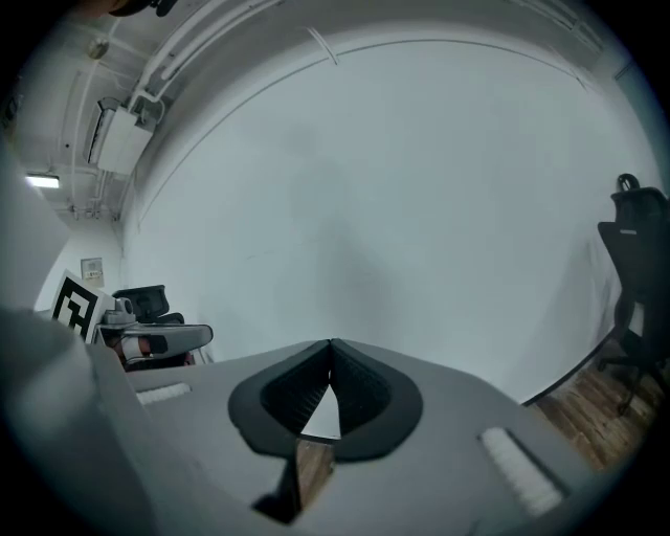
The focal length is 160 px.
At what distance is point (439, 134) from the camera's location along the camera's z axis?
15.55 inches

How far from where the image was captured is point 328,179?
53.1 centimetres

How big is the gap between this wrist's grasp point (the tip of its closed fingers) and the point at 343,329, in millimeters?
506

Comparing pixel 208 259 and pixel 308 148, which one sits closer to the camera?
pixel 308 148

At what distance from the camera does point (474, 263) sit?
417 mm

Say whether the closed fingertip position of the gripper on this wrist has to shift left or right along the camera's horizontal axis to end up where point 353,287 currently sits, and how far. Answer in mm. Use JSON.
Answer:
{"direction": "right", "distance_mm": 71}

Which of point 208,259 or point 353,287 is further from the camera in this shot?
point 208,259

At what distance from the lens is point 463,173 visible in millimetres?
393

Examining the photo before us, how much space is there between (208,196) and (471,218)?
1.239 meters

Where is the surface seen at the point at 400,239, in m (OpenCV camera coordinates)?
(0.210, -0.084, 0.484)

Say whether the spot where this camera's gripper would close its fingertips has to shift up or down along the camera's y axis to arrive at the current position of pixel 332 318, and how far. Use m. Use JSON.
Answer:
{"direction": "down", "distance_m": 0.150}

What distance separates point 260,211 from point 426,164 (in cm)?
66.6

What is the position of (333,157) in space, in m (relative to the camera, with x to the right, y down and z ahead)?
(-0.006, -0.396, 0.516)

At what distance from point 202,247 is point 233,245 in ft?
0.989

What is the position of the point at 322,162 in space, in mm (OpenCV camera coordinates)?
(-45, -383, 530)

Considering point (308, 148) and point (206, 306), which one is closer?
point (308, 148)

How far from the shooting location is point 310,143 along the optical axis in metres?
0.535

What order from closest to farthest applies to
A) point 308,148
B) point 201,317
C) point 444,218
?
point 444,218 < point 308,148 < point 201,317

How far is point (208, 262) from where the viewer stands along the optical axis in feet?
2.516

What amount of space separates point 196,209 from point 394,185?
1.110 m

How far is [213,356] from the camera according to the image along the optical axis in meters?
0.867

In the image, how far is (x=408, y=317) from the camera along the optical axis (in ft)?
1.644

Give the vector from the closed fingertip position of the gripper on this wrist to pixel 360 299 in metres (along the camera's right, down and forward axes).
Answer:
(0.097, 0.069, 0.438)

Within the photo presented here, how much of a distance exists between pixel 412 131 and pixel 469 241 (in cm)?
42.3

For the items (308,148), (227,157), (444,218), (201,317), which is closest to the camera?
(444,218)

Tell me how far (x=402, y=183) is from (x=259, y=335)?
89.2 cm

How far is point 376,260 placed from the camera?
0.514 metres
